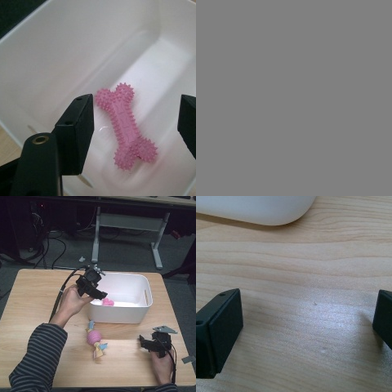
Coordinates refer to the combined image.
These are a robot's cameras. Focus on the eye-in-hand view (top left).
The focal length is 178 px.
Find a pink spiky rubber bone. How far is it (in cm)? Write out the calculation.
Location: (126, 124)
Edge pixels: (114, 90), (137, 160)
Size in pixels = √((137 − 114)² + (160 − 90)²) = 74 px
True size ≈ 10.4 cm
Distance = focal length × true size / size in pixels = 178 × 10.4 / 74 = 25.0 cm
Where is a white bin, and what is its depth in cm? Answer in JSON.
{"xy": [47, 57], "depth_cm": 20.3}
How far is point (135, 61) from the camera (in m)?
0.300
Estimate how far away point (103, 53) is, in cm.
29.2
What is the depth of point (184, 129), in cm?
9.6
